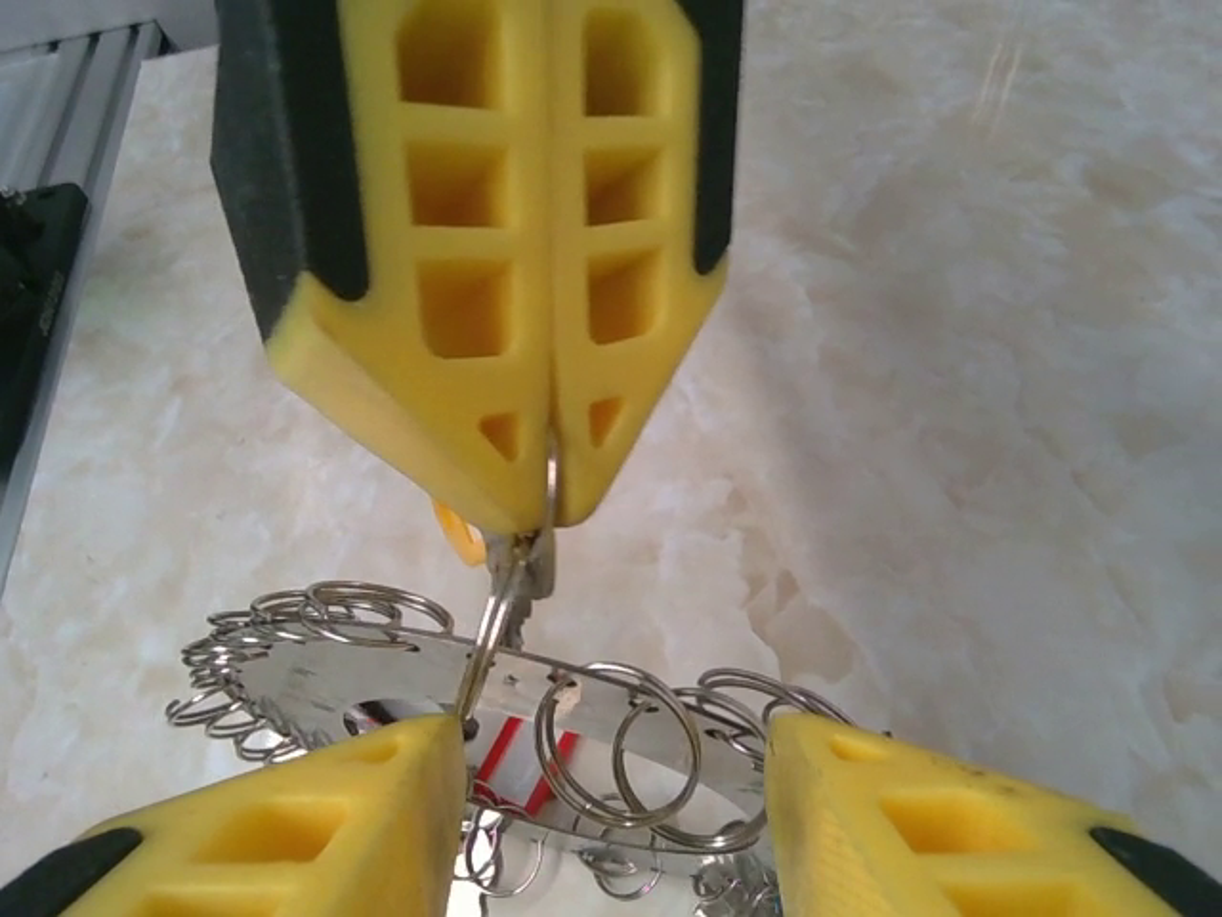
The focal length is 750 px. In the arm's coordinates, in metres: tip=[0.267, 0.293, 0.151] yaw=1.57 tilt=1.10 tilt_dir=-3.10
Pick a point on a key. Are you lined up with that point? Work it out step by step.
Key: at (520, 566)
Spot straight below the gripper: (662, 901)
Offset right in the image ≈ -0.011 m
Offset up in the image ≈ 0.019 m
Image right, in the arm's axes = (cos(yaw), sin(yaw)) = (cos(1.57), sin(1.57)) = (0.001, 1.000)
Image up, in the arm's axes = (-sin(yaw), cos(yaw)) = (-1.000, 0.001)
Move = offset right · image right + offset up · image up = -0.011 · (0.001, 1.000) + 0.019 · (-1.000, 0.001) = (-0.019, -0.011) m
New position = tip + move = (0.267, 0.293) + (-0.019, -0.011) = (0.248, 0.282) m
Distance to move = √((-0.019)² + (-0.011)²) = 0.022 m
Lined up (within 0.02 m)? 0.022 ≥ 0.02, so no
